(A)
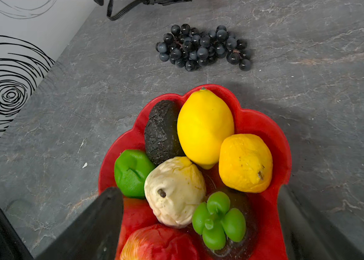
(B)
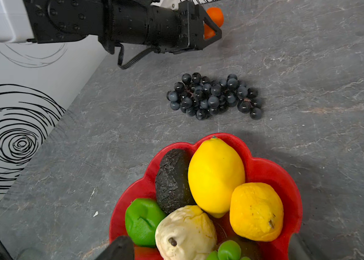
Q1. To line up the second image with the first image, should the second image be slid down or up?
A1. Up

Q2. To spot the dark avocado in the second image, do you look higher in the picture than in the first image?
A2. No

